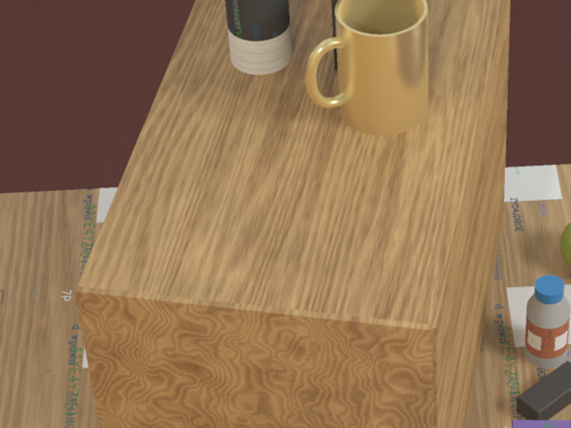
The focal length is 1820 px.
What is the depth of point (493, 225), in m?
1.957
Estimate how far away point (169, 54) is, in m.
3.534
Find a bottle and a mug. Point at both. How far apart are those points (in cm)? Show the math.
Bottle: pixel (547, 324), depth ≈ 186.1 cm
Mug: pixel (377, 65), depth ≈ 161.4 cm
Difference across the image ≈ 30.7 cm
Depth difference = 186.1 − 161.4 = 24.7 cm
Distance = √(difference across the image² + depth difference²) = √(30.7² + 24.7²) = 39.4 cm
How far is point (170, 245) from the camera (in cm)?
157.4
